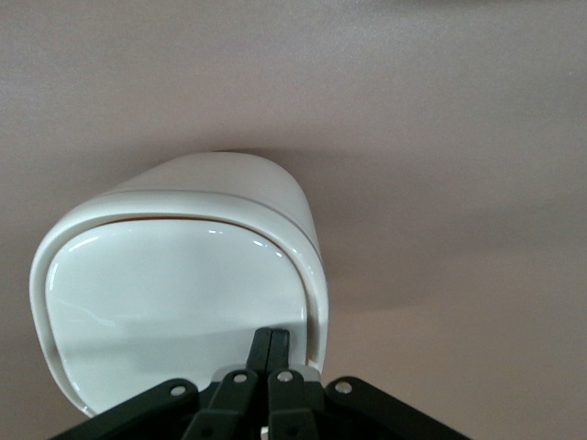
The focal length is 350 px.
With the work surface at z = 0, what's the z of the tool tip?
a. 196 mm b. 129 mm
b
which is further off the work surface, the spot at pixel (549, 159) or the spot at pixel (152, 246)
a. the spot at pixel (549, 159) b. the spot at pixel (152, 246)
b
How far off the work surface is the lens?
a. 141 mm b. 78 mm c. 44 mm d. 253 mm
d
